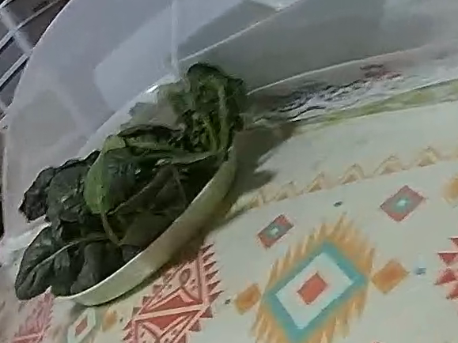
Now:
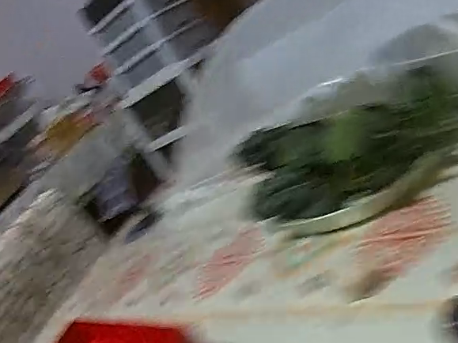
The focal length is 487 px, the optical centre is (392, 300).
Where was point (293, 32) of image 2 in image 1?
[96, 37]
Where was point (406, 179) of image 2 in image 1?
[175, 227]
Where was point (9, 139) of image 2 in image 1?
out of view
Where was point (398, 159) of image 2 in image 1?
[155, 204]
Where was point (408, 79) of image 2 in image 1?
[183, 83]
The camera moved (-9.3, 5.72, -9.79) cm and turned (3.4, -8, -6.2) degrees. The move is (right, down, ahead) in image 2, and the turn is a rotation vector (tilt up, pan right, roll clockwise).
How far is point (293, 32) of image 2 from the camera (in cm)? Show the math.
In image 1: (96, 37)
Lens distortion: too large to triangulate
Depth ≈ 52.2 cm
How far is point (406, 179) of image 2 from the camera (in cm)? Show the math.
In image 1: (175, 227)
Lens distortion: too large to triangulate
Depth ≈ 37.1 cm
